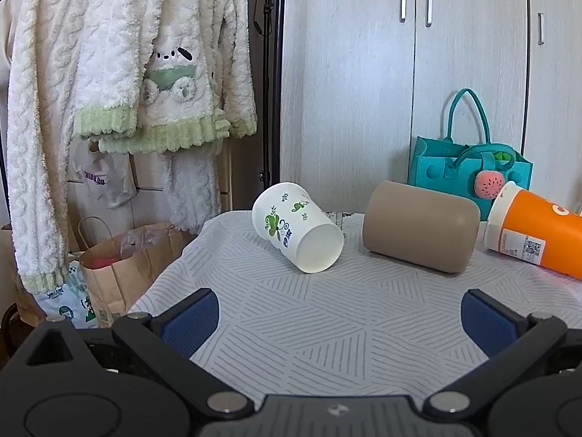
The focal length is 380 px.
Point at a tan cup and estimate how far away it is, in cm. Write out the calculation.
Position in the image: (417, 225)
Edges: (366, 211), (476, 241)
Size in the image = sqrt((476 - 366)^2 + (241 - 211)^2) = 114 px
Actual size: about 11.0 cm
Depth = focal length * actual size / size in the image = 380 * 11.0 / 114 = 36.7 cm
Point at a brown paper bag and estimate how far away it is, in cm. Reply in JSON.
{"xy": [118, 285], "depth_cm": 83.7}
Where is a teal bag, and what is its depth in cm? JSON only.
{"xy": [442, 165], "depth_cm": 82.5}
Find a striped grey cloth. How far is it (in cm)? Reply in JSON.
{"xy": [375, 324], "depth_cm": 27.5}
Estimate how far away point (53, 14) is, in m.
0.581
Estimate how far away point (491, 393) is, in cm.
6.1
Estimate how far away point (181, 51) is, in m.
0.629
